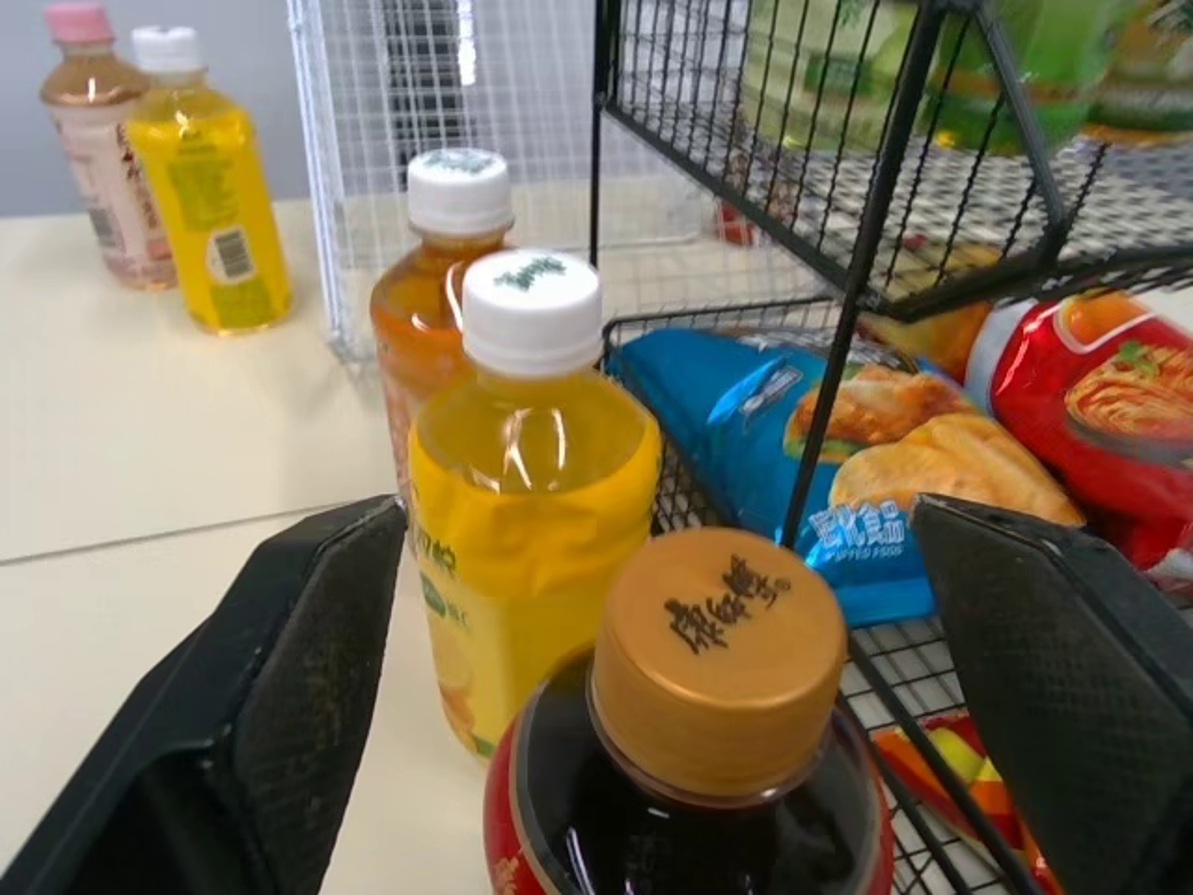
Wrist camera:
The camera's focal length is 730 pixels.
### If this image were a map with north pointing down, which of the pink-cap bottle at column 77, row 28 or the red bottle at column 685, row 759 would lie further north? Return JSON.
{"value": "the red bottle"}

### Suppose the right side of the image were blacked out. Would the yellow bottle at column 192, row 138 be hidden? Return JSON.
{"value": "no"}

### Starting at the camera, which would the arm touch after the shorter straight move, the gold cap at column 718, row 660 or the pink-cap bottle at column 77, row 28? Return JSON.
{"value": "the gold cap"}

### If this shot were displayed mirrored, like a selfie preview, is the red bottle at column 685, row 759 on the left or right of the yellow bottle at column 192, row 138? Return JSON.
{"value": "left"}

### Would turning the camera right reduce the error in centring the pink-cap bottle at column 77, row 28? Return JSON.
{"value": "no"}

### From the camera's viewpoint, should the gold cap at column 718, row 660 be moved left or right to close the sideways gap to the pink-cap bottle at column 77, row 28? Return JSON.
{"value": "left"}

